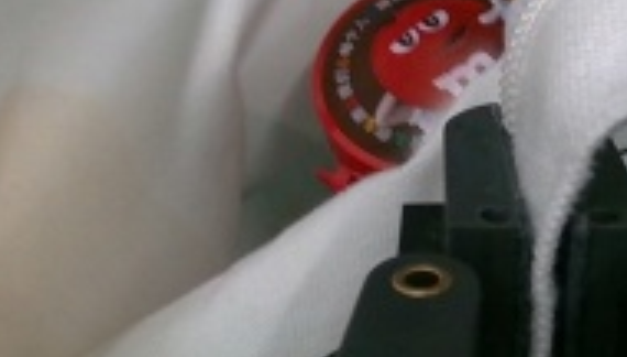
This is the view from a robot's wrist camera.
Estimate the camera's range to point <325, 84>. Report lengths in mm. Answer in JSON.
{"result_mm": 171}
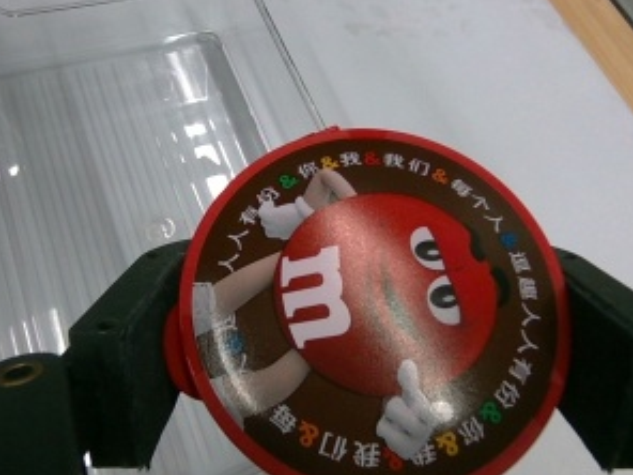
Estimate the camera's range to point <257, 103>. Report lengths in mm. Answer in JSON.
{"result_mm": 293}
